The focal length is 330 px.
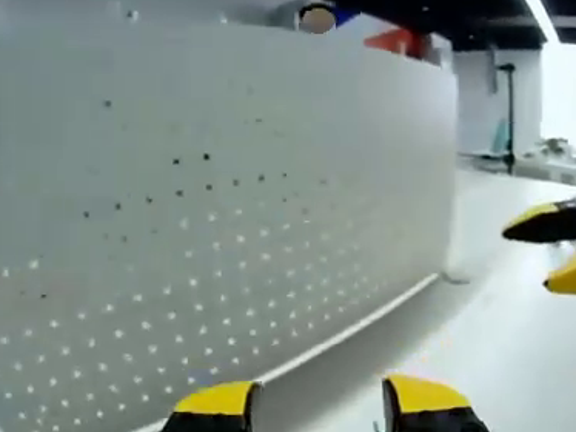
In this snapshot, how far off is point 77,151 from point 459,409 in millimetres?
255

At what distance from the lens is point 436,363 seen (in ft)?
1.117

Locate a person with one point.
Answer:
[314,17]

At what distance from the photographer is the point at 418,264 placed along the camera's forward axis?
0.503 meters

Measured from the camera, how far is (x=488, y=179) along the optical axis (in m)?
1.478

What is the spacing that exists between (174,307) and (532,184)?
175.5cm

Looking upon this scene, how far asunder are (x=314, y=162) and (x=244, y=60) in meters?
0.125

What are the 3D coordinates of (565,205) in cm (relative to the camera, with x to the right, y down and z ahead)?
(19.8, -0.9, 17.2)

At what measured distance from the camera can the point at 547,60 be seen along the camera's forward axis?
3.547 m

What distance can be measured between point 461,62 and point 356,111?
5.382 meters

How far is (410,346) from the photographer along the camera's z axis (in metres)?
0.382

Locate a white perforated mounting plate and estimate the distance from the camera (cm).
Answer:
[204, 205], 26.7 cm

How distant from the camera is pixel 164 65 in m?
0.221

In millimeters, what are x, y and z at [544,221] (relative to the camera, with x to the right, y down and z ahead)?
(177, 2, 177)

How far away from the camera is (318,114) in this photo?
31.9cm

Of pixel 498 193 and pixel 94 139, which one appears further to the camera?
pixel 498 193

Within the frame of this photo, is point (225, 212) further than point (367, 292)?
No

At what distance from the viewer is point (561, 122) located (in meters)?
3.570

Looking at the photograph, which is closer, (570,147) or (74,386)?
(74,386)
